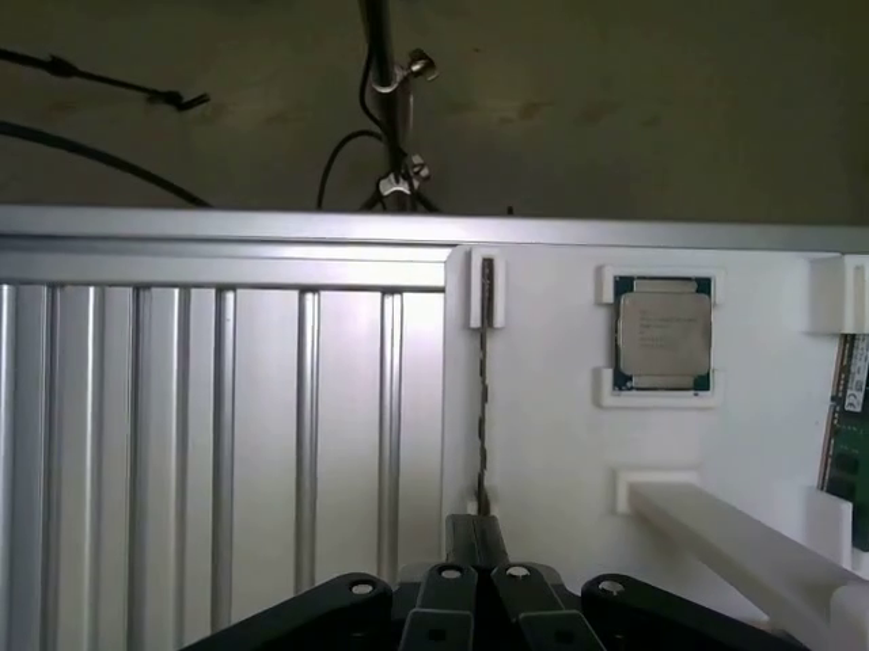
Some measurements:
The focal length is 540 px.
The processor chip has a width of 0.043 m.
The range from the camera to the processor chip is 0.239 m.
